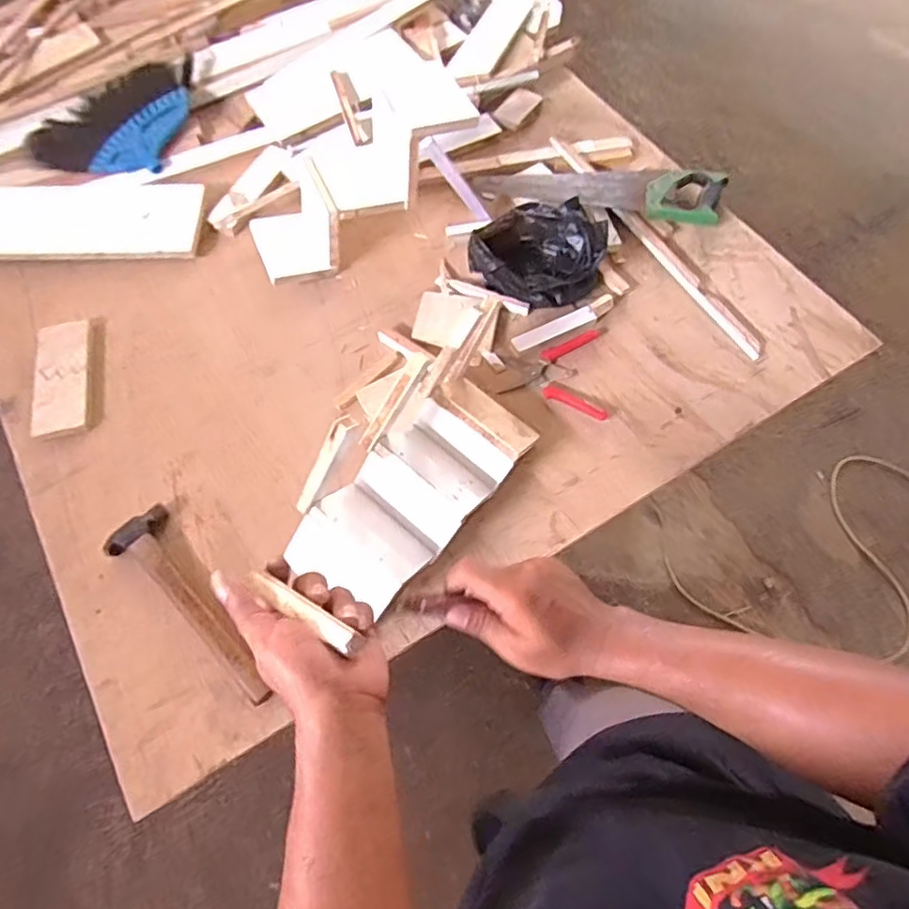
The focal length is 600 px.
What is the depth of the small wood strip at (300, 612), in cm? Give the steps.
Edges: (249, 575), (358, 649)
Actual span ≈ 9.5 cm
Span in the image = sqrt((358 - 249)^2 + (649 - 575)^2) = 132 px
Distance = focal length * actual span / span in the image = 600 * 9.5 / 132 = 43.2 cm
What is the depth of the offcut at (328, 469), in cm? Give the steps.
Edges: (351, 418), (299, 512)
Actual span ≈ 12.7 cm
Span in the image = sqrt((351 - 299)^2 + (512 - 418)^2) = 107 px
Distance = focal length * actual span / span in the image = 600 * 12.7 / 107 = 71.2 cm
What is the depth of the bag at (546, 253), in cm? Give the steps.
Edges: (467, 253), (607, 253)
Actual span ≈ 22.3 cm
Span in the image = 607 - 467 = 140 px
Distance = focal length * actual span / span in the image = 600 * 22.3 / 140 = 95.6 cm
